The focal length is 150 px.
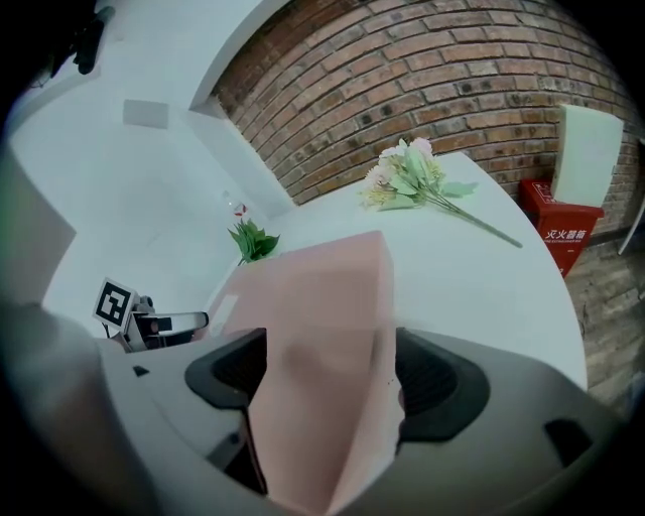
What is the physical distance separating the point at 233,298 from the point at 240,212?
534mm

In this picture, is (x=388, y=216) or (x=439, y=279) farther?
(x=388, y=216)

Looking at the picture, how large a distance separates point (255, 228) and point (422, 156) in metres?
0.415

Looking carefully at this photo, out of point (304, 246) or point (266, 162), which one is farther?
point (266, 162)

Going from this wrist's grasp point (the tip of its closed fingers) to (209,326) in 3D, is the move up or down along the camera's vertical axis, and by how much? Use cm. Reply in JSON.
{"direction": "down", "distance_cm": 5.9}

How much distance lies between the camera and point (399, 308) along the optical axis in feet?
0.479

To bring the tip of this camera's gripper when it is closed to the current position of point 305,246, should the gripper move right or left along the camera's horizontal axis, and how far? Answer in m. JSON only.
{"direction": "left", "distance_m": 0.035}

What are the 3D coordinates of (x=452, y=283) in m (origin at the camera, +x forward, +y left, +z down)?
(0.129, -0.130, 0.027)

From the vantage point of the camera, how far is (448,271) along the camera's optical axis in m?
0.138

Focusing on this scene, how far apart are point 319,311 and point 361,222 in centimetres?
20.9

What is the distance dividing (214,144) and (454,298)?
0.887m

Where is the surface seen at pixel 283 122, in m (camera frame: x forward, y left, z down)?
(0.500, 0.171, -0.564)

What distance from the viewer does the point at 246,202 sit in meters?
0.595

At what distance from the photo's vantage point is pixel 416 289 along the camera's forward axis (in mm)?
148

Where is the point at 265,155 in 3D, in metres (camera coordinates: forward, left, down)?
(0.642, 0.292, -0.504)

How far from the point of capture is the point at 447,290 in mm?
127

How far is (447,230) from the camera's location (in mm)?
168

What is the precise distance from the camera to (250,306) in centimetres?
13.9

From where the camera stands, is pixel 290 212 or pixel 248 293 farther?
pixel 290 212

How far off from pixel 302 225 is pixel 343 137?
40.4 cm

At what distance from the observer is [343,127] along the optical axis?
1.541ft

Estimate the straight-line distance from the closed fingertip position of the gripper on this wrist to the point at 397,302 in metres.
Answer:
0.096

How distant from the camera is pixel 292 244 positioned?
38.1 cm

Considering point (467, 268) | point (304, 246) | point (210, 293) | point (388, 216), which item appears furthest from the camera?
point (210, 293)

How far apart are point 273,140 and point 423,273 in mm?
773

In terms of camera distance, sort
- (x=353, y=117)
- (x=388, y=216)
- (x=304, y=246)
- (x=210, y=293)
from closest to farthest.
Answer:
(x=388, y=216), (x=304, y=246), (x=353, y=117), (x=210, y=293)

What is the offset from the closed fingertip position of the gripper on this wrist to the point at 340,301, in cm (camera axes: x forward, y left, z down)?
(1.5, -2.0, -1.7)
